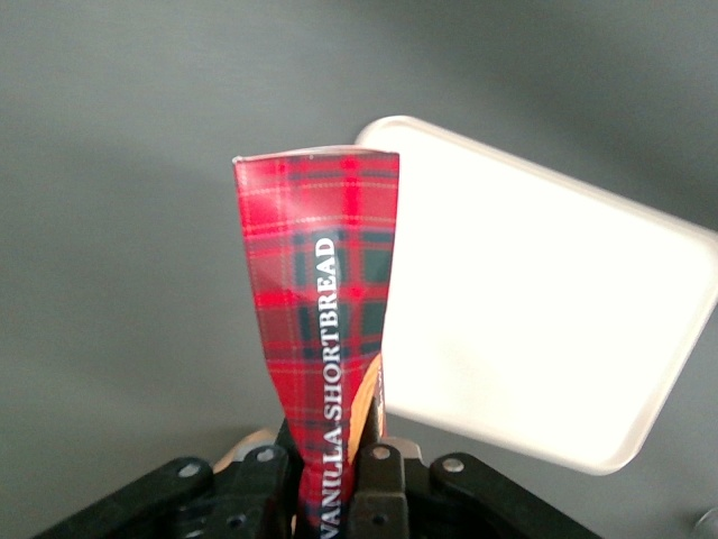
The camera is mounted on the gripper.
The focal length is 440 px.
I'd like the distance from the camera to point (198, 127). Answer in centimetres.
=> ~38.4 cm.
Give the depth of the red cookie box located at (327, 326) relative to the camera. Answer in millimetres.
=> ~110 mm.
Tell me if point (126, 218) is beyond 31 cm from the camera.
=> Yes.
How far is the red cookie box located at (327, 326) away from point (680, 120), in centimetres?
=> ~45.5 cm.
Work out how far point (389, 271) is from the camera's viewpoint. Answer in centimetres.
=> ~11.6 cm.
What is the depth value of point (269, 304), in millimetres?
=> ~112 mm.
